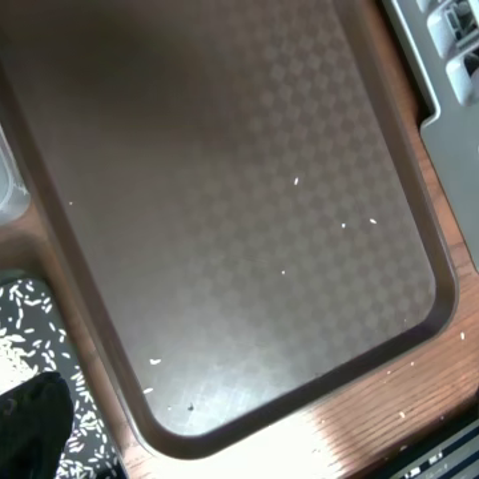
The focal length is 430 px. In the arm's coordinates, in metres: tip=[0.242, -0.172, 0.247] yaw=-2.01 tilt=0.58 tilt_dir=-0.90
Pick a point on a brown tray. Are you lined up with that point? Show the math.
Brown tray: pixel (198, 117)
Going straight down, the gripper lands at: (178, 300)
Error right in the picture ~ 0.012 m
Error up in the picture ~ 0.146 m
Picture right, in the arm's axes = (cos(yaw), sin(yaw)) = (cos(-2.01), sin(-2.01)) = (-0.425, -0.905)
Picture up, in the arm's axes = (-sin(yaw), cos(yaw)) = (0.905, -0.425)
Move = error right * picture right + error up * picture up = 0.012 * (-0.425, -0.905) + 0.146 * (0.905, -0.425) = (0.127, -0.073) m
Goal = tip + move = (0.242, -0.172) + (0.127, -0.073) = (0.369, -0.245) m
Distance to move = sqrt(0.127**2 + (-0.073)**2) = 0.146 m
Lined up (within 0.02 m)? 0.146 >= 0.02, so no
